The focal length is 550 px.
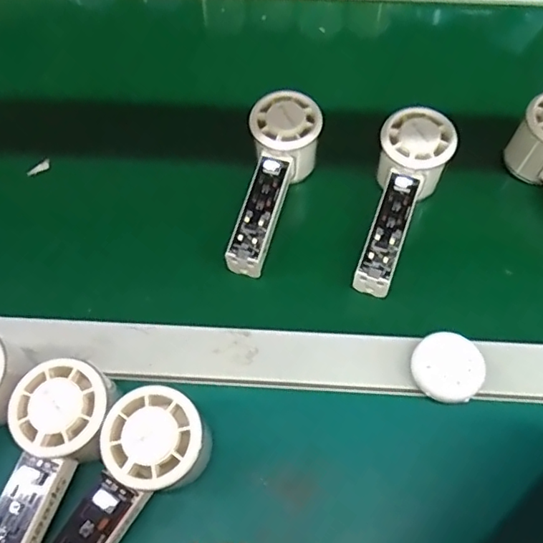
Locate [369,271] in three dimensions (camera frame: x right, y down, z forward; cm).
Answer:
(7.2, 0.0, 40.6)

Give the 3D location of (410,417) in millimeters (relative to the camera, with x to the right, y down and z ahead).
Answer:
(96, 101, 382)

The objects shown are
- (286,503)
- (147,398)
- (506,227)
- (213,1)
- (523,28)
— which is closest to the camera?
(147,398)

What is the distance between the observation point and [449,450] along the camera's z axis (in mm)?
374

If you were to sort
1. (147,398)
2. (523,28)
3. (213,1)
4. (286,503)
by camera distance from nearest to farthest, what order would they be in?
(147,398)
(286,503)
(213,1)
(523,28)

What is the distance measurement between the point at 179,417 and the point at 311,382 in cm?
10.4

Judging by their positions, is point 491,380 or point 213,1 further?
point 213,1

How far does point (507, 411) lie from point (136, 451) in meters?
0.249

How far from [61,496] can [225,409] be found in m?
0.112

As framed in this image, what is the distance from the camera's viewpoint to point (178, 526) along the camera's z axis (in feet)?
1.118

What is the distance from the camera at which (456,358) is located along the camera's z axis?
375mm

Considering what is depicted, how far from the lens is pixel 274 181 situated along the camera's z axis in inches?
17.31

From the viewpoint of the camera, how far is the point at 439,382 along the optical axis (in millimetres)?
371

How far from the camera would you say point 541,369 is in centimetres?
39.3

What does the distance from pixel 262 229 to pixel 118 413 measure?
0.174m

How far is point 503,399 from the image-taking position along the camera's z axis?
1.256 feet

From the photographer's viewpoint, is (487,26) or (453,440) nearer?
(453,440)

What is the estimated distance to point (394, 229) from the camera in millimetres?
420

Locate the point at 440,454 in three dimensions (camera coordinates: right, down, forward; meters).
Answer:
(0.114, 0.124, 0.373)

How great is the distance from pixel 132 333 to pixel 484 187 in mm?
343

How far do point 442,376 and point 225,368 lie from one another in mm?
150

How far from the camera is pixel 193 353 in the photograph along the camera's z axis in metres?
0.399

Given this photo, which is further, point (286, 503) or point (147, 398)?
point (286, 503)
